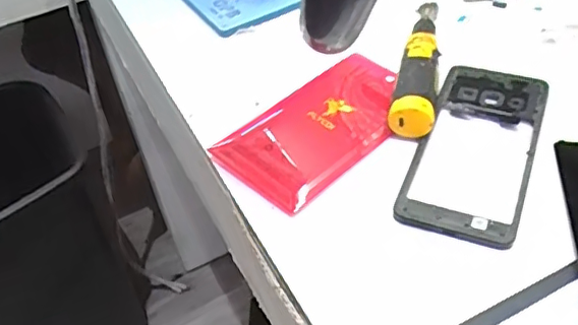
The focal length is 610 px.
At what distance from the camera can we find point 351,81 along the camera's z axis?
48.3cm

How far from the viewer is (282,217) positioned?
40.5cm

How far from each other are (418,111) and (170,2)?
31.9 cm

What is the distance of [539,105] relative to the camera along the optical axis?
444mm

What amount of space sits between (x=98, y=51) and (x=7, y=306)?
44.5cm

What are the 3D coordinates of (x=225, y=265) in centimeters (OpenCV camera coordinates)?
(-13.5, 21.9, 129.8)

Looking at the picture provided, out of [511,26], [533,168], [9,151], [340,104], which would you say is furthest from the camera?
[9,151]

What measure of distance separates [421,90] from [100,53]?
761mm

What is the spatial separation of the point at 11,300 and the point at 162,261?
1.411 ft

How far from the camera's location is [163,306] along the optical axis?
126.9 cm

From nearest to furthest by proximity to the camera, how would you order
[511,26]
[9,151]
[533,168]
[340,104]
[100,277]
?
[533,168], [340,104], [511,26], [9,151], [100,277]

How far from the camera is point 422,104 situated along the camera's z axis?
419 mm

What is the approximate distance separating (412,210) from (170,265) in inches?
42.76

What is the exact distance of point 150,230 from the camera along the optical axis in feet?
4.605

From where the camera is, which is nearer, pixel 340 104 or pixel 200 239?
pixel 340 104

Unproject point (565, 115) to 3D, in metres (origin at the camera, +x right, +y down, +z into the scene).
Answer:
(0.197, -0.034, 0.435)

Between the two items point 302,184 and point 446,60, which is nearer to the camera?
point 302,184

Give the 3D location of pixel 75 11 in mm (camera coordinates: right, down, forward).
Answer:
(-314, -222, 899)

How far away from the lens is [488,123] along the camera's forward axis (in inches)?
17.43

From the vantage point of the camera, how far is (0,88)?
36.22 inches

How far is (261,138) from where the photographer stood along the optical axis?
0.438 meters

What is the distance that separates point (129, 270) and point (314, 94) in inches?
36.40

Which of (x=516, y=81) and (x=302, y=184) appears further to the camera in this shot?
(x=516, y=81)
